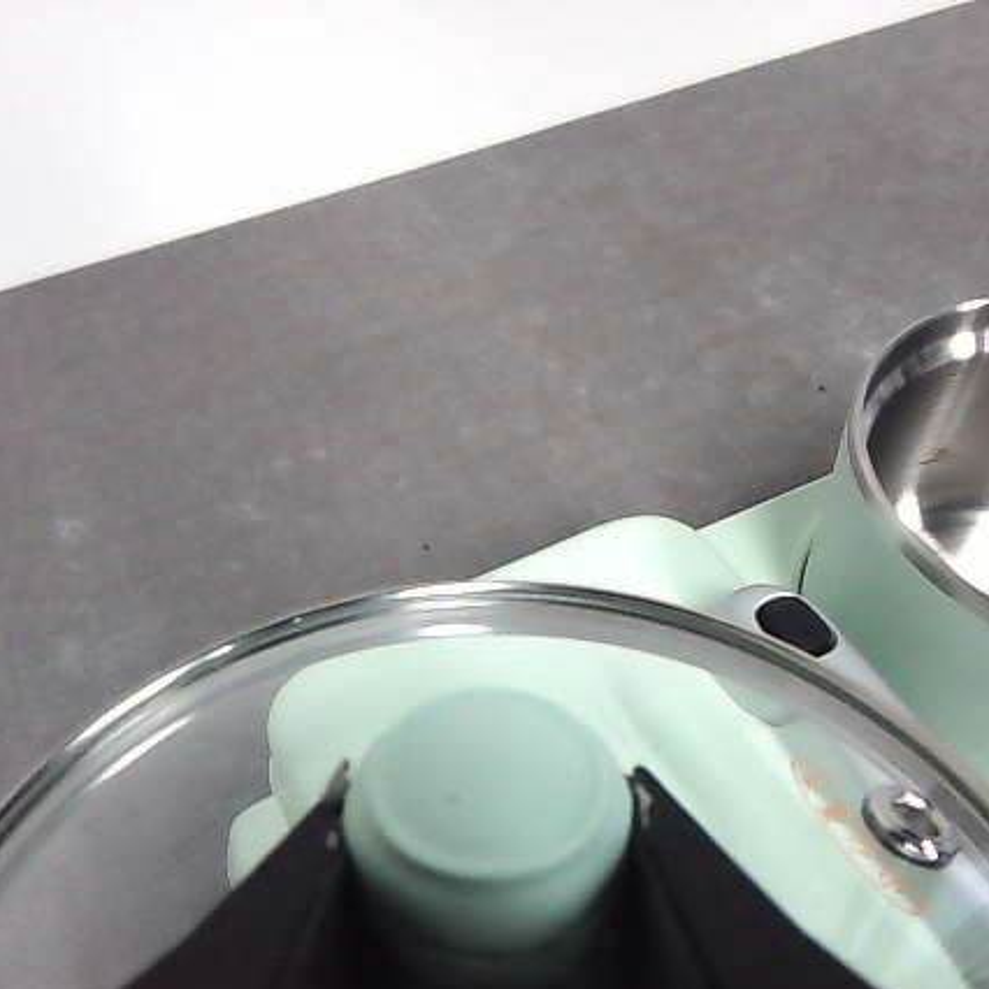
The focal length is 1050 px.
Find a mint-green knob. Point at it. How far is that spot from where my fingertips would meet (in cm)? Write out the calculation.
Where the fingertips would meet: at (490, 771), depth ≈ 13.3 cm
Mint-green knob: at (486, 806), depth ≈ 10.4 cm
Ahead = object depth - fingertip depth = 10.4 - 13.3 = -2.9 cm
Right of the fingertips ≈ 0.0 cm
Down from the fingertips ≈ -0.2 cm
Total distance = sqrt(ahead^2 + right^2 + down^2) = sqrt((-2.9)^2 + 0.0^2 + (-0.2)^2) = 2.9 cm
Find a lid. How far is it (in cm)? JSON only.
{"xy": [888, 853], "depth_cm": 16.7}
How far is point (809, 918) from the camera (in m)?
0.166
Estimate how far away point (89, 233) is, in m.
0.604
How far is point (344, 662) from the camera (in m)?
0.180
